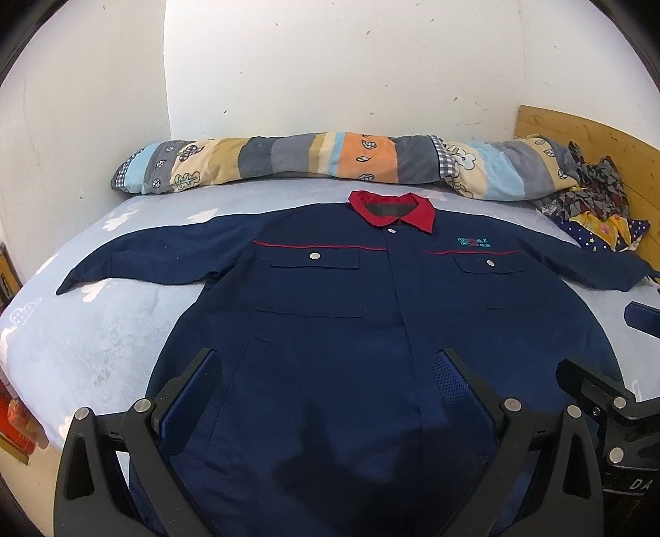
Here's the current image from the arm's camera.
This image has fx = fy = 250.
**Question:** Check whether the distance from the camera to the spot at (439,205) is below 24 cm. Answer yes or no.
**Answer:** No.

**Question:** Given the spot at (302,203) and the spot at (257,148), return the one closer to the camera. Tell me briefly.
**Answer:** Closer: the spot at (302,203)

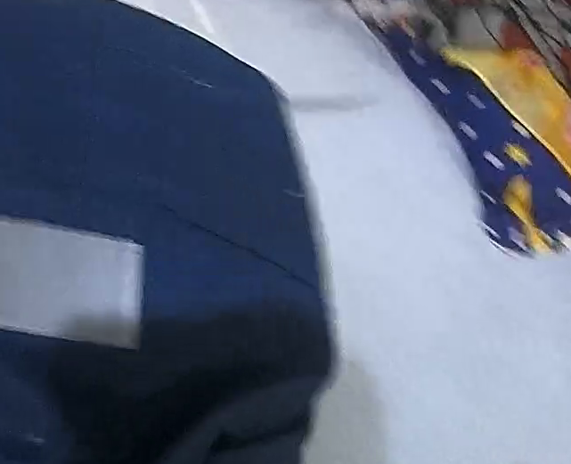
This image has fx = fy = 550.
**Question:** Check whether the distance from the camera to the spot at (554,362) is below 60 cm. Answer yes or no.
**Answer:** Yes.

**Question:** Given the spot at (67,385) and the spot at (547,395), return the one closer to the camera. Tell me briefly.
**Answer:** Closer: the spot at (67,385)

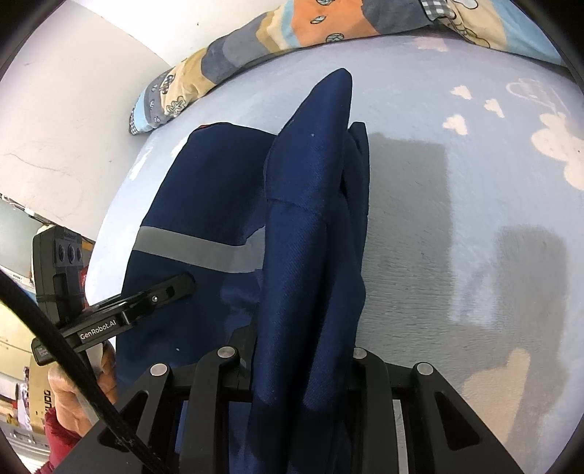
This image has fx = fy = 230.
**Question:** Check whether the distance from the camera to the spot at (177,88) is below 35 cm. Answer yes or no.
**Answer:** No.

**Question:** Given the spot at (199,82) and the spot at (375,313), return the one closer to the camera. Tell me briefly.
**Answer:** Closer: the spot at (375,313)

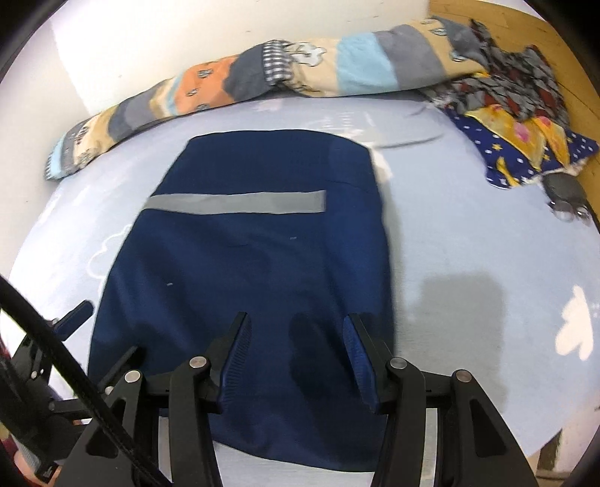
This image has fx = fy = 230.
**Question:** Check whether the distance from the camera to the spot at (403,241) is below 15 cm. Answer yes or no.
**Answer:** No.

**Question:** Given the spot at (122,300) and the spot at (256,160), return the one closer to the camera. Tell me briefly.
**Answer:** Closer: the spot at (122,300)

